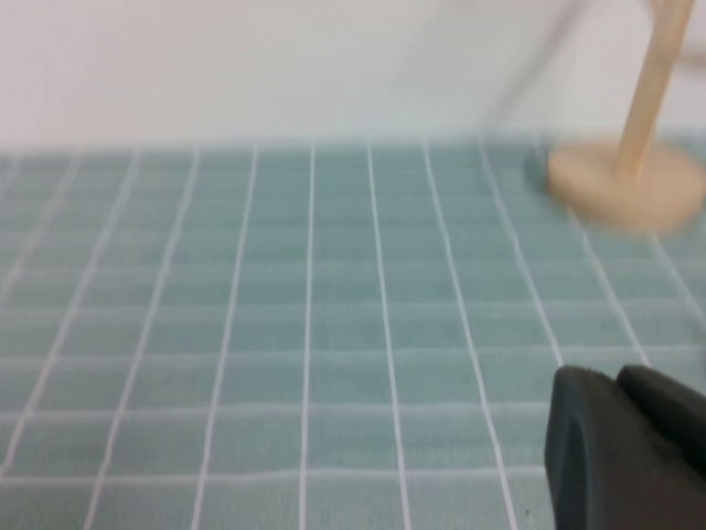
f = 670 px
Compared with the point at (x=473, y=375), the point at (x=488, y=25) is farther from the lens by 7.5 inches.
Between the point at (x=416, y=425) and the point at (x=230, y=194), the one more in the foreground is the point at (x=416, y=425).
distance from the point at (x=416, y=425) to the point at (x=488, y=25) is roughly 15.4 inches
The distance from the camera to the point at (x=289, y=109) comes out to 26.3 inches.
